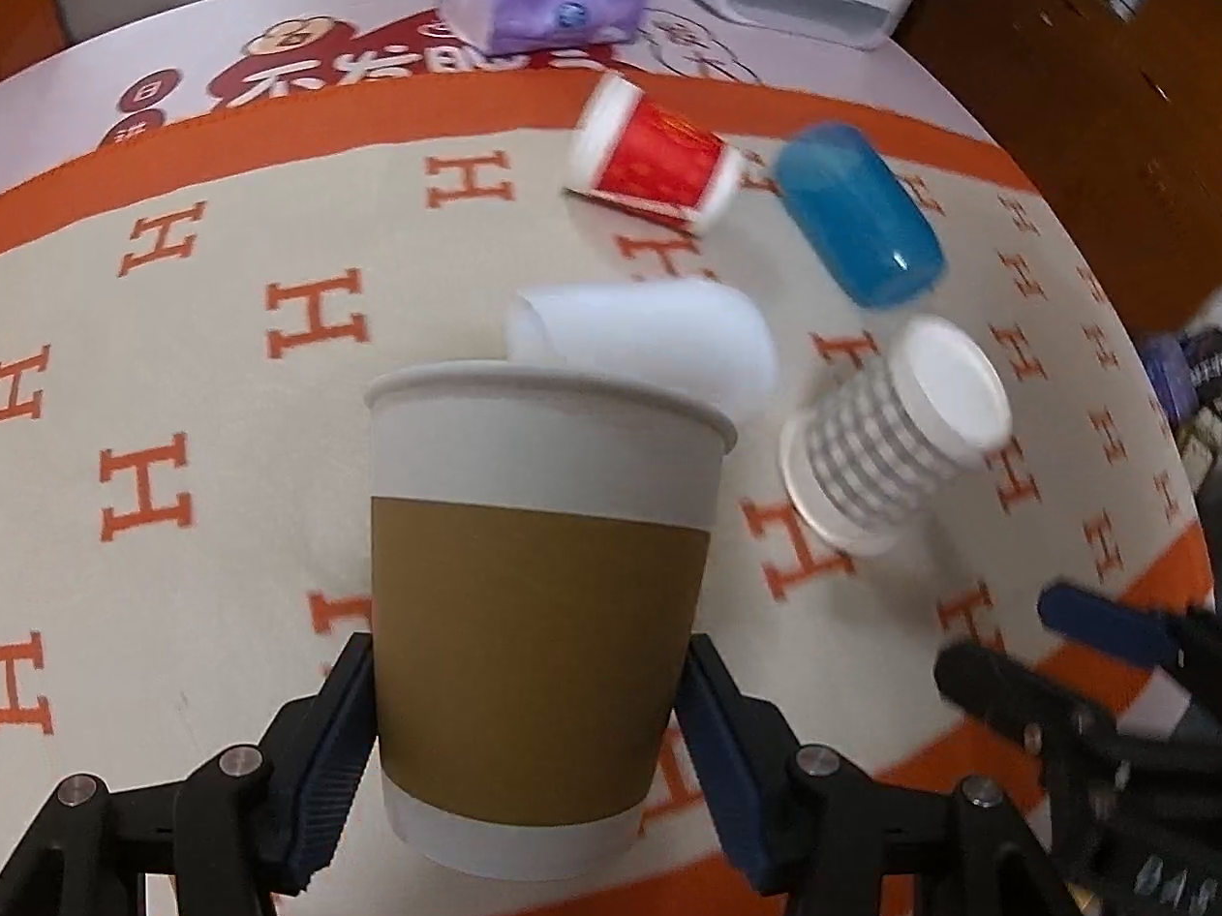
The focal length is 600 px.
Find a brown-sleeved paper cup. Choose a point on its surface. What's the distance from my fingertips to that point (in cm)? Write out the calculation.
Where the fingertips would meet: pixel (532, 642), depth ≈ 13.1 cm
Brown-sleeved paper cup: pixel (539, 507), depth ≈ 8.4 cm
Forward = object depth - fingertip depth = 8.4 - 13.1 = -4.7 cm
Right of the fingertips ≈ 0.1 cm
Down from the fingertips ≈ -3.2 cm
Straight-line distance = √(forward² + right² + down²) = √((-4.7)² + 0.1² + (-3.2)²) = 5.7 cm
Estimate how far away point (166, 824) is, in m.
0.063
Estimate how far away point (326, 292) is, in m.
0.258
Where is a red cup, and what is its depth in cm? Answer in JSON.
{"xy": [636, 158], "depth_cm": 25.1}
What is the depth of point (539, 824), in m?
0.086
